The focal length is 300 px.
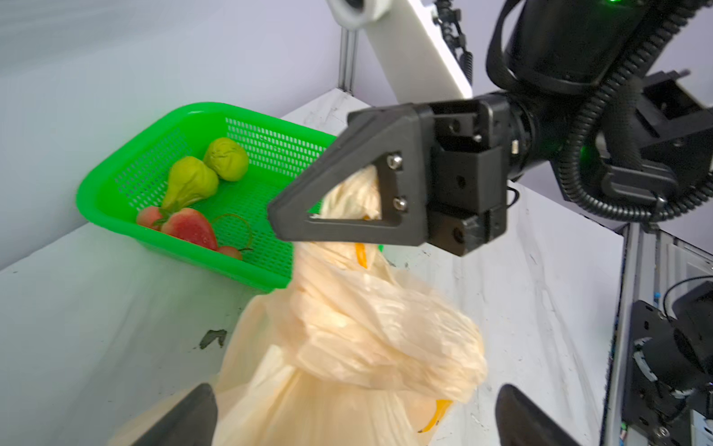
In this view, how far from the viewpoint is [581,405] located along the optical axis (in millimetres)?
373

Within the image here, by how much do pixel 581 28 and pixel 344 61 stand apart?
722 mm

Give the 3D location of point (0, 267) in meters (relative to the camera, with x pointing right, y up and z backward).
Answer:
(-0.476, -0.056, -0.407)

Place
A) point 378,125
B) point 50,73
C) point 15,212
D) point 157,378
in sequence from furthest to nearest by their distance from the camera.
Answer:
point 15,212 → point 50,73 → point 157,378 → point 378,125

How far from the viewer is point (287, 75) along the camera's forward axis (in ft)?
2.206

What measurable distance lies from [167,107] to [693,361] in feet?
2.586

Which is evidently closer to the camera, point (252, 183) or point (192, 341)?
point (192, 341)

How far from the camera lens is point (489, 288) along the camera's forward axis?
46.6 cm

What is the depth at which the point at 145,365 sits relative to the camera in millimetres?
345

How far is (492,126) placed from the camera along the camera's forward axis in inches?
5.14

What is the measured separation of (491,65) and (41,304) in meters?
0.539

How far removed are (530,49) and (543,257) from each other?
442mm

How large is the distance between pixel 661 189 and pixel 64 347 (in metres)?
0.562

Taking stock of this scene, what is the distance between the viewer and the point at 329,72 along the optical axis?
785 mm

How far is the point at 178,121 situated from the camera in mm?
481

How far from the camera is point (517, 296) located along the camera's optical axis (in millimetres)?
463

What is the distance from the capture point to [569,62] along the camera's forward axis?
0.161 metres

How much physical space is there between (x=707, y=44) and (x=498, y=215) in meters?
0.582

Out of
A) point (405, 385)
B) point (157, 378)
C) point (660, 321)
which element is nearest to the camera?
point (405, 385)

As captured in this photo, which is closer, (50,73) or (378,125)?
(378,125)

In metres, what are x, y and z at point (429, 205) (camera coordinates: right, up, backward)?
(0.039, 0.009, -0.161)

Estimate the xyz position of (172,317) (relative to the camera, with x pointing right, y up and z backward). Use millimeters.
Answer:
(-231, -112, -382)
